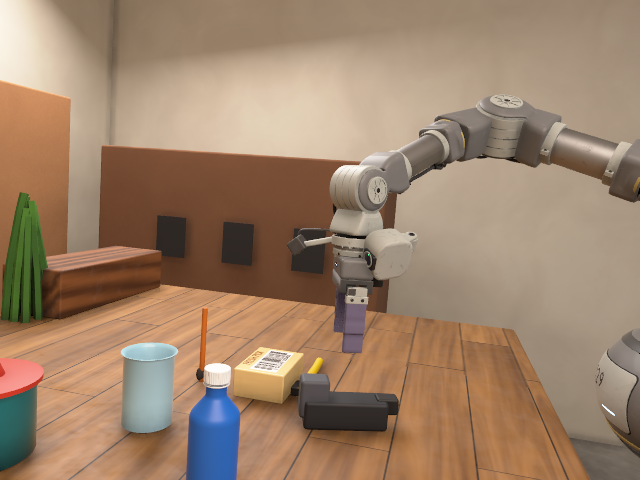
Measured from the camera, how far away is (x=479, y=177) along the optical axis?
2.595 metres

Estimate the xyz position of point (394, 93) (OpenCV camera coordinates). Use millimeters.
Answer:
(376, -740, 2654)

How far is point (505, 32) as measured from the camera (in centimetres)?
251.1

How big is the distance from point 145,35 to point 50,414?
2636 mm

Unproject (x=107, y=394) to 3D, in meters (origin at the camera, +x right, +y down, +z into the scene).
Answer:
(-0.351, 0.255, 0.868)

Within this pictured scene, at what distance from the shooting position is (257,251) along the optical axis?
215.1 cm

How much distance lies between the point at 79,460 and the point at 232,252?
4.930 feet

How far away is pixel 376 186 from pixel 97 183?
8.564ft

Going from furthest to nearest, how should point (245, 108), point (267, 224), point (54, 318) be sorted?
point (245, 108)
point (267, 224)
point (54, 318)

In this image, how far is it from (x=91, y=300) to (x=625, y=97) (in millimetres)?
2401

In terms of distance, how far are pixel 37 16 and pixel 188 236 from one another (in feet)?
4.245

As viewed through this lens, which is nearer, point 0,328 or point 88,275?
point 0,328

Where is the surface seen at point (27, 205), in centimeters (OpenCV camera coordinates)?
(-68.5, -8.1, 123.1)

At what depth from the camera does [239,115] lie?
2853 millimetres

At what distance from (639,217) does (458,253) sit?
2.734 feet

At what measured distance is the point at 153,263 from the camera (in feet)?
5.413

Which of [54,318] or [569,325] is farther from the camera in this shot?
[569,325]

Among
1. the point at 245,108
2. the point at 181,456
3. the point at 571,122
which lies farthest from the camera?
the point at 245,108

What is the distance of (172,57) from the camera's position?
291.3 centimetres

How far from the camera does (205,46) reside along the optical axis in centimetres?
286.3

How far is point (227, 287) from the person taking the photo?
2.196 meters

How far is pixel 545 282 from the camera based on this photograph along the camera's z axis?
2.566m

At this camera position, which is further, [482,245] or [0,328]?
[482,245]
